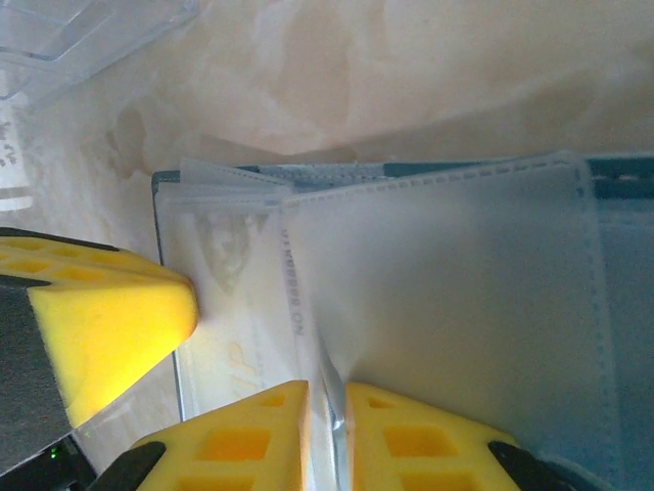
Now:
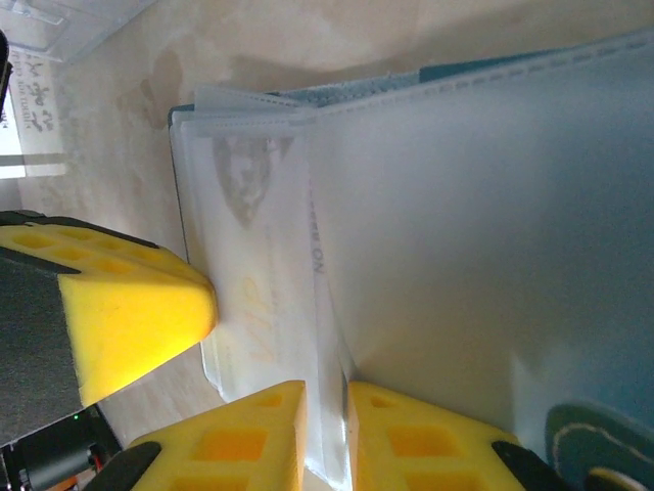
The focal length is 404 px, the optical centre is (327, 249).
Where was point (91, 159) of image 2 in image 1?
[58, 200]
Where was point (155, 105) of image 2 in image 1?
[121, 156]
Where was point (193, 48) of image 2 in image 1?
[154, 108]
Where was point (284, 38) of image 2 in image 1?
[236, 109]
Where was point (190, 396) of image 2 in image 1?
hidden
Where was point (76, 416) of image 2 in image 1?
[54, 453]
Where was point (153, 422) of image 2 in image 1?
hidden
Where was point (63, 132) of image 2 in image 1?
[28, 172]
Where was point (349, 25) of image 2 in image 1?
[292, 105]
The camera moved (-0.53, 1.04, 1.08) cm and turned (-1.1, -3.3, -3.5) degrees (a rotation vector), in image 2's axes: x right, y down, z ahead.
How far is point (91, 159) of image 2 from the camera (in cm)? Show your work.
Match in image 1: (58, 200)
Lens distortion: small
Without the rotation = (58, 200) rotated by (1.1, 3.3, 3.5) degrees = (93, 179)
Parallax in y = 179 - 159 = 20 px
Pixels from centre = 179 - 249 = -70 px
Depth = (focal length · move down - pixels from centre · move ahead) / parallax = (404 · 1.04 - (-70) · 1.08) / 20 = (420.16 - (-75.6)) / 20 = 495.76 / 20 = 24.8 cm
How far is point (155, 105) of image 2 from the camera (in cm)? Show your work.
Match in image 1: (121, 156)
Lens distortion: small
Without the rotation = (121, 156) rotated by (1.1, 3.3, 3.5) degrees = (155, 139)
Parallax in y = 139 - 105 = 34 px
Pixels from centre = 139 - 249 = -110 px
Depth = (focal length · move down - pixels from centre · move ahead) / parallax = (404 · 1.04 - (-110) · 1.08) / 34 = (420.16 - (-118.8)) / 34 = 538.96 / 34 = 15.9 cm
